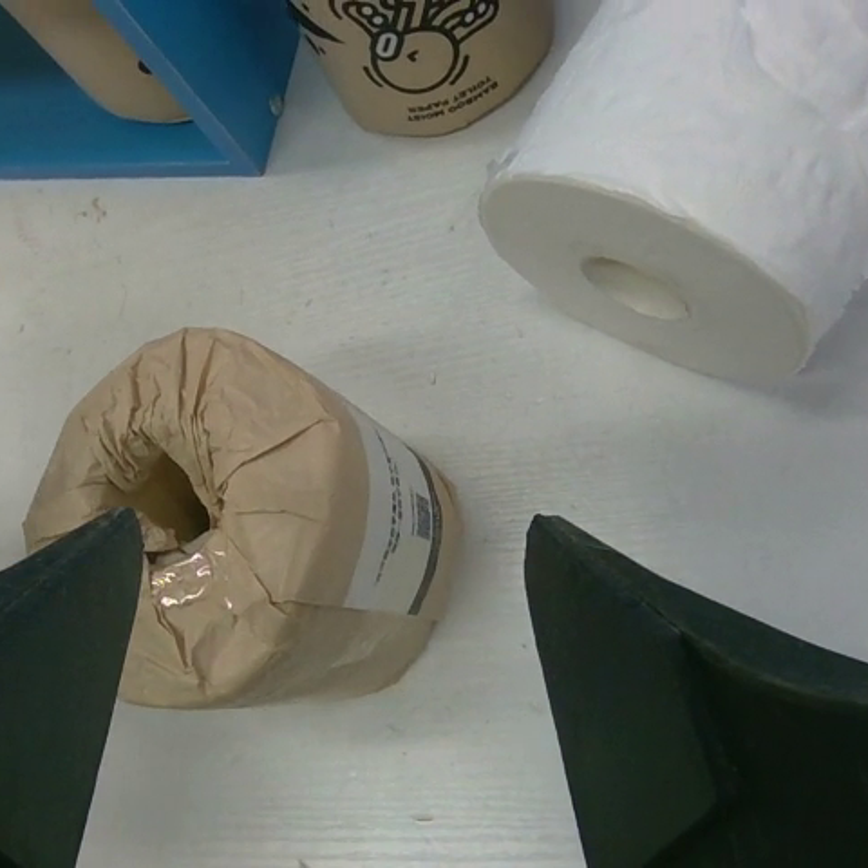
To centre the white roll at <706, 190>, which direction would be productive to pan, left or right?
right
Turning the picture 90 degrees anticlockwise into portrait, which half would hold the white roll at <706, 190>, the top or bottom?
top
